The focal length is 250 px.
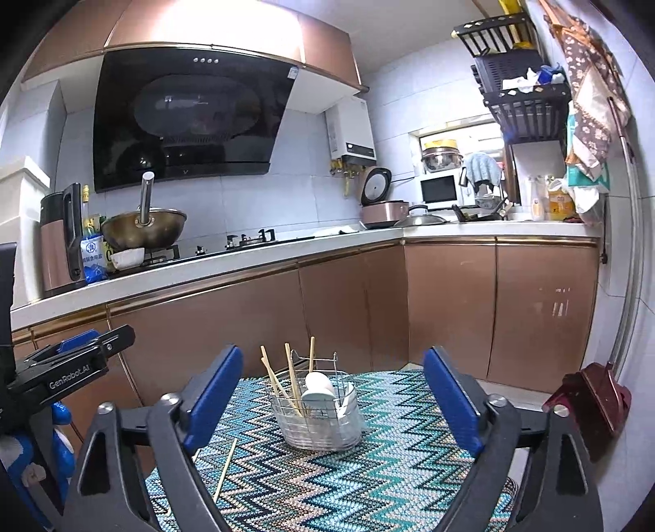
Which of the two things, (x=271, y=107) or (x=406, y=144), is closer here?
(x=271, y=107)

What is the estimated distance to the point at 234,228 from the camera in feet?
3.871

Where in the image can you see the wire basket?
[319, 413]

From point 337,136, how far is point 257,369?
1.456 m

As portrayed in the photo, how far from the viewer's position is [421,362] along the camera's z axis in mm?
1225

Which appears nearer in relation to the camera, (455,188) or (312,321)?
(312,321)

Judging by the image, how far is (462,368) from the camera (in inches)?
41.20

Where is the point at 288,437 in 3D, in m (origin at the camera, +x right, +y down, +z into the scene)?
(-0.078, 0.277, 0.375)

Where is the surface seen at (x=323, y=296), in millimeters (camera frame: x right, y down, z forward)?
(-34, 58, 849)

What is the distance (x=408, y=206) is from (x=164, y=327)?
58.77 inches

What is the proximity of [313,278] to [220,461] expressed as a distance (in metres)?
0.602

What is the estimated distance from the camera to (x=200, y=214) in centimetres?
105.5

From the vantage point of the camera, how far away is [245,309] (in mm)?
660

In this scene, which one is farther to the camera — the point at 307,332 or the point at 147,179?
the point at 307,332

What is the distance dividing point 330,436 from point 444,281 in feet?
2.909

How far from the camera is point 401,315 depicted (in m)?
1.194

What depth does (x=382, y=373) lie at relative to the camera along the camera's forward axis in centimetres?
58.3

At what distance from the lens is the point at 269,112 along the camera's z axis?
37.89 inches

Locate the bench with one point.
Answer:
(388, 470)
